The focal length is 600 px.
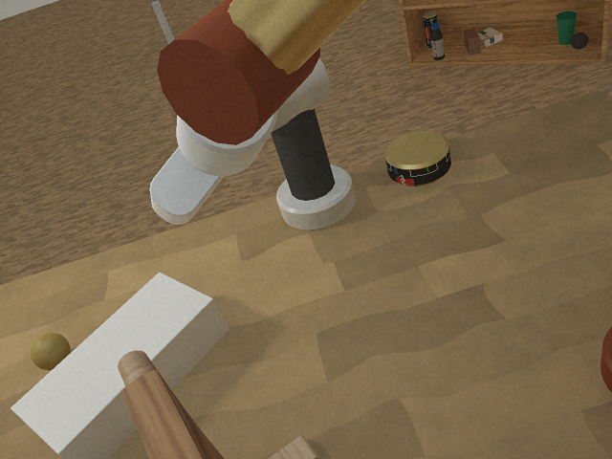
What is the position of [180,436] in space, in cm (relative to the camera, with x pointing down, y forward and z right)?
(11.2, 32.2, -6.8)

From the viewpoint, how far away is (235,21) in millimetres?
301

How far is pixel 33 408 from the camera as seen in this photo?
0.591m

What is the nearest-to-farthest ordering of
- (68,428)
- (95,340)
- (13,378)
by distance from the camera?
(68,428) < (95,340) < (13,378)

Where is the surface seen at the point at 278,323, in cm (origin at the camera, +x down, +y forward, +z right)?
(10.5, 66.6, -3.0)

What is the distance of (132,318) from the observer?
2.138 ft

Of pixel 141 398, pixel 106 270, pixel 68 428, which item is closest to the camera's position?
pixel 141 398

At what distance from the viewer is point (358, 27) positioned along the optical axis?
278.7 centimetres

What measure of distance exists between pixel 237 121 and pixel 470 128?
1.758 meters

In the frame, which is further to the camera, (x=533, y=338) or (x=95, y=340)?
(x=95, y=340)

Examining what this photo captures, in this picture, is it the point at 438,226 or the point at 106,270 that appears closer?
the point at 438,226

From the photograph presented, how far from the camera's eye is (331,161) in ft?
6.625

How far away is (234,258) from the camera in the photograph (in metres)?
0.769

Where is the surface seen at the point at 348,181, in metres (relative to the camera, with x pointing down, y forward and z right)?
(-0.062, 0.772, 0.055)

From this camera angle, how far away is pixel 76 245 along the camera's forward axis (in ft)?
6.672

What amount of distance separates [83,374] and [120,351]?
0.041 meters

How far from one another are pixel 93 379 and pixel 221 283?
0.196 metres

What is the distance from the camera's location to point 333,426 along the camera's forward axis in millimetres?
553

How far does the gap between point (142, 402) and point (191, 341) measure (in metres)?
0.293

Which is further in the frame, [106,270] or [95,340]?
[106,270]

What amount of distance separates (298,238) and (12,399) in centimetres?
38.2

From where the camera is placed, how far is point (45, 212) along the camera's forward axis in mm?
2249

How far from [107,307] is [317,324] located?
288 millimetres
